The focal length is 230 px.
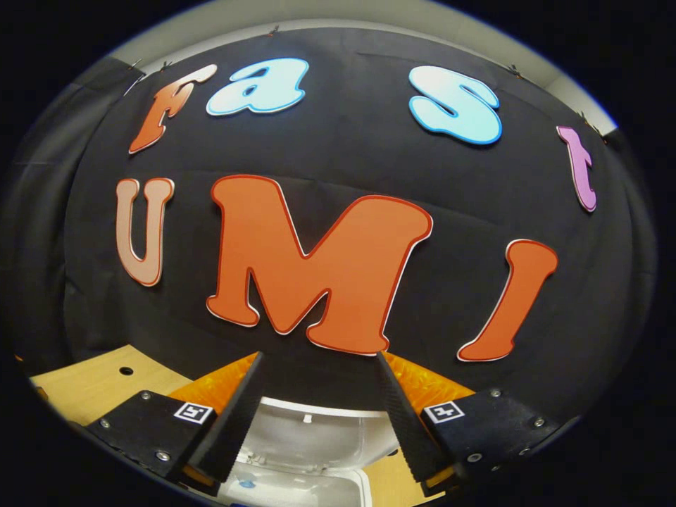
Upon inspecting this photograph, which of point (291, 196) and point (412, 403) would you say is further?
point (291, 196)

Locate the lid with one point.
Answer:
(317, 433)

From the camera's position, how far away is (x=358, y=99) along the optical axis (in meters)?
0.274

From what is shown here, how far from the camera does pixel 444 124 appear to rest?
27.2cm

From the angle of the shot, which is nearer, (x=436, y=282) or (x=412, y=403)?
(x=412, y=403)

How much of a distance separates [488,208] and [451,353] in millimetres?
298

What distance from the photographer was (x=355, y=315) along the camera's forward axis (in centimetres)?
34.0

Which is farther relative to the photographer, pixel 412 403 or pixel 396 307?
pixel 396 307

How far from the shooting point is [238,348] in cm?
38.5

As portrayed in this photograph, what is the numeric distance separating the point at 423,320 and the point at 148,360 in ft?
2.744

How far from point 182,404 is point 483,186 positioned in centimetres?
41.7

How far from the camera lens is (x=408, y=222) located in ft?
0.998

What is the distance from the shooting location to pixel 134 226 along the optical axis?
35.8 centimetres

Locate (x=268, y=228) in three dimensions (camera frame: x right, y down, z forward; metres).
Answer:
(-0.103, -0.043, 0.324)

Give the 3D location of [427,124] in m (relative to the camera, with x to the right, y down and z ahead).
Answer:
(0.143, -0.225, 0.274)

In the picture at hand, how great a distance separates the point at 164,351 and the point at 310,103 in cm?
72.6

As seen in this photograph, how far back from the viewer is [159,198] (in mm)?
335

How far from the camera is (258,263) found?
33.8cm
